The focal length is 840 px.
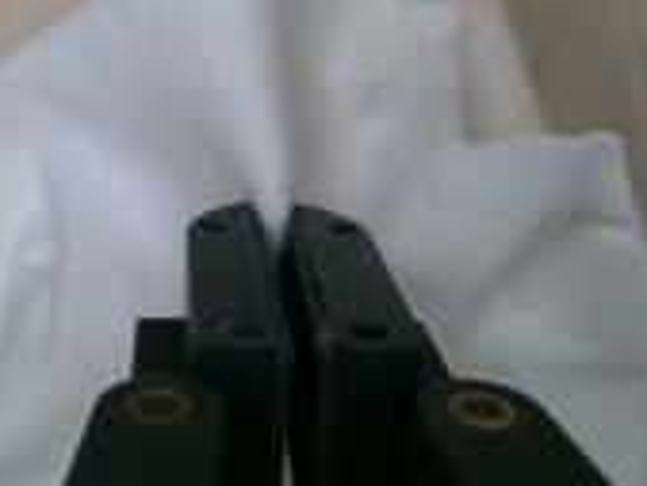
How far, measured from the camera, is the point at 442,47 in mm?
127

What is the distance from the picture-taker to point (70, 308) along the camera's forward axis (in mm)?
110

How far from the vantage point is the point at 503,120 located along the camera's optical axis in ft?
0.466

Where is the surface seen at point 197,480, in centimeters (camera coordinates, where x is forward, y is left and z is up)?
(6.1, 0.9, -1.7)

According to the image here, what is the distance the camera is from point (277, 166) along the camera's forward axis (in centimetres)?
10.1

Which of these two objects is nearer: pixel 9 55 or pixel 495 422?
pixel 495 422

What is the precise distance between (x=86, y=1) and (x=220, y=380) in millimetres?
77

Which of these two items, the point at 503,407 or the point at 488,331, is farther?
the point at 488,331

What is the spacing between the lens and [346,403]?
0.246ft

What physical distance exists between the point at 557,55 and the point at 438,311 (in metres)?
0.056

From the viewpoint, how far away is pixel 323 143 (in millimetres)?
115

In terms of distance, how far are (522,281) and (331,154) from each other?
32mm

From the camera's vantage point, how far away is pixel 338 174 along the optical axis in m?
0.116

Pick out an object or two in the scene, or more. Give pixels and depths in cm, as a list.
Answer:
- sock (28,250): 11.1 cm

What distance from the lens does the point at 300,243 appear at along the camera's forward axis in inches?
3.69

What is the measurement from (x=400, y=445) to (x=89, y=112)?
0.205ft

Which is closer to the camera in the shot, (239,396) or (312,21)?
(239,396)

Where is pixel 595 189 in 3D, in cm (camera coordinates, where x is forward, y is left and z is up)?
(12.6, -3.8, 0.8)
